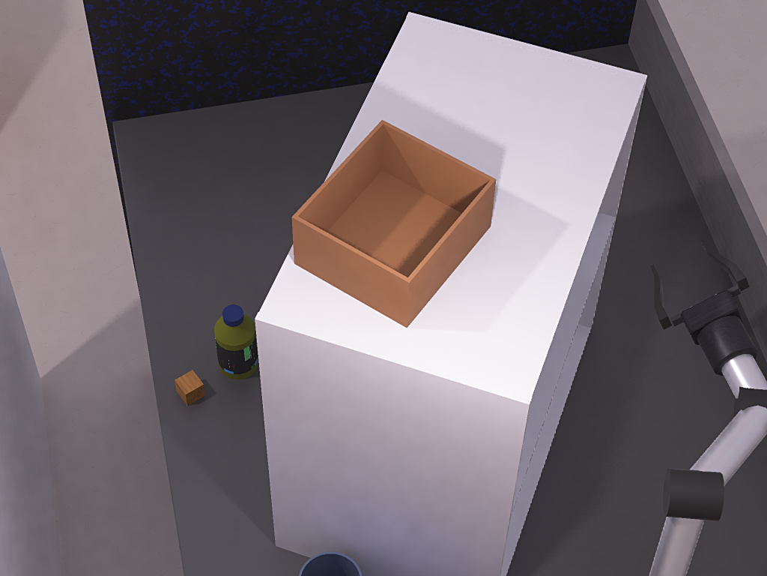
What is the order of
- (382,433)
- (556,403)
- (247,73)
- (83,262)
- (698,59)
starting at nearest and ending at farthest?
(382,433)
(556,403)
(247,73)
(83,262)
(698,59)

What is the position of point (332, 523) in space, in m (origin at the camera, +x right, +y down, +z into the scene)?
(-0.066, 0.309, 2.031)

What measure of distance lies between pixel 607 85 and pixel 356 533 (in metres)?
0.662

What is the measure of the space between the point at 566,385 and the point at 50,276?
147.3cm

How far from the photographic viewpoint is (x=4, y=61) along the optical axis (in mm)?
3743

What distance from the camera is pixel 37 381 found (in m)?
3.109

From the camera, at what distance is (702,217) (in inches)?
98.49

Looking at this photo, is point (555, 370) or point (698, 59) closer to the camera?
point (555, 370)

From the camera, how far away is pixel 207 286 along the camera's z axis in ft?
7.897

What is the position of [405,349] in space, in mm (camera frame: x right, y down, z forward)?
(24, 66, 1681)

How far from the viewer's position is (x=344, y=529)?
2030 mm

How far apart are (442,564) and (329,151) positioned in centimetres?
82.7

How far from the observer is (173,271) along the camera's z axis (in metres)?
2.422

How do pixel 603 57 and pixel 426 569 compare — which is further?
pixel 603 57

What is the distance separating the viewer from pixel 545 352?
1681 millimetres

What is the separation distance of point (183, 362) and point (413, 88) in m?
0.644

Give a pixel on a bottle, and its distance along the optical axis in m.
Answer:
(236,343), 2.233 m

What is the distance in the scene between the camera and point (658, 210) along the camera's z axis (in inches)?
98.80
